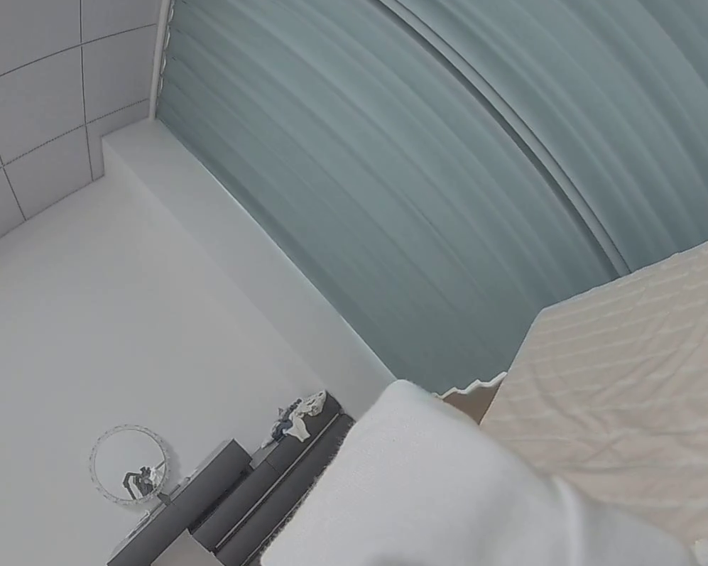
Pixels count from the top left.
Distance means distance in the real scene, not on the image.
| point (223, 299)–point (377, 336) distance | 108cm |
| point (277, 68) range from camera | 177cm |
| distance camera to point (223, 299) | 243cm |
| farther from lens, point (61, 303) or point (540, 96) | Point (61, 303) |
